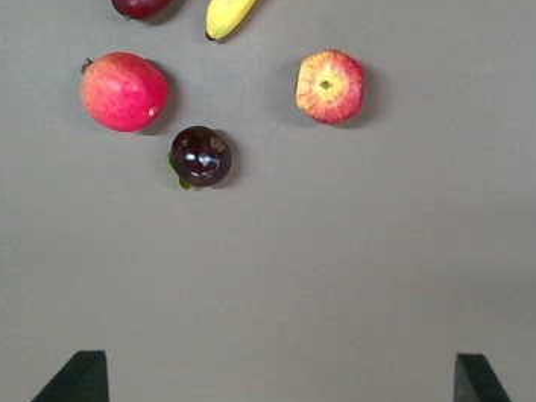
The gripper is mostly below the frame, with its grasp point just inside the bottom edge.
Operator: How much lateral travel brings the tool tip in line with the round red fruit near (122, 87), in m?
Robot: 0.175 m to the left.
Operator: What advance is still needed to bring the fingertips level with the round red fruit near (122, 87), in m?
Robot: Around 0.401 m.
